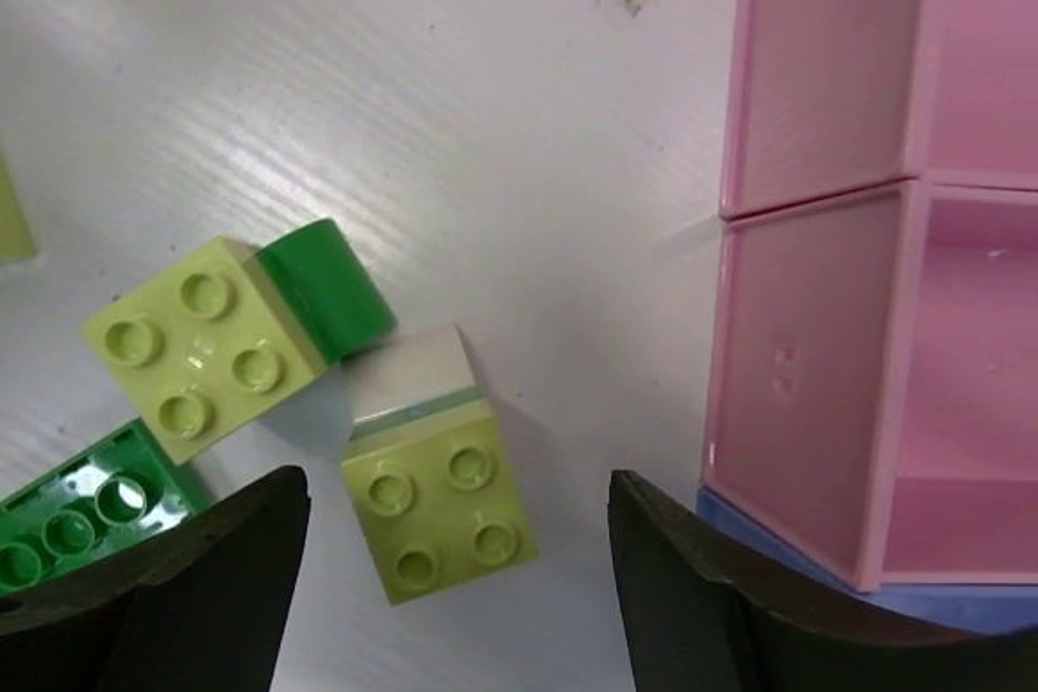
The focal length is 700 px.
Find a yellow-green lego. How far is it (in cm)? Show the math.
Pixel: (206, 347)
Edges: (159, 276), (250, 419)
Size in pixels = sqrt((250 - 159)^2 + (419 - 276)^2) = 169 px
Physical size: about 3.0 cm
Distance = focal length * physical size / size in pixels = 700 * 3.0 / 169 = 12.4 cm
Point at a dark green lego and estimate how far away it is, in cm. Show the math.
Pixel: (313, 265)
Edges: (291, 232), (363, 345)
Size in pixels = sqrt((363 - 291)^2 + (345 - 232)^2) = 134 px
Physical size: about 3.2 cm
Distance = focal length * physical size / size in pixels = 700 * 3.2 / 134 = 16.7 cm
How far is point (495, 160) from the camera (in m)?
0.183
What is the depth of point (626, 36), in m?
0.181
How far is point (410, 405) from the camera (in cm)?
18.6
